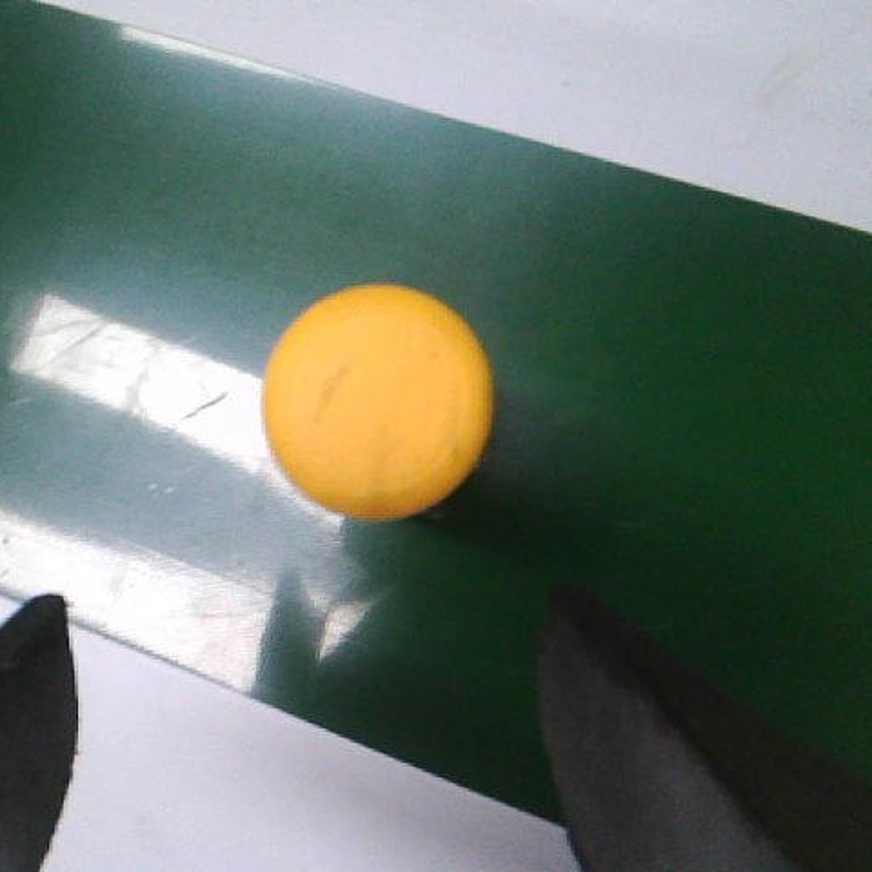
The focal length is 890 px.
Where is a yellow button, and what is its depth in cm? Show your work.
Pixel: (376, 398)
Edge pixels: (378, 286), (378, 518)
Size in pixels = 518 - 286 = 232 px
Actual size ~ 4.0 cm
Depth = focal length * actual size / size in pixels = 890 * 4.0 / 232 = 15.3 cm
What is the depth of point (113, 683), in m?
0.292
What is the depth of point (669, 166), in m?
0.281
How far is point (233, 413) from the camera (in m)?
0.221
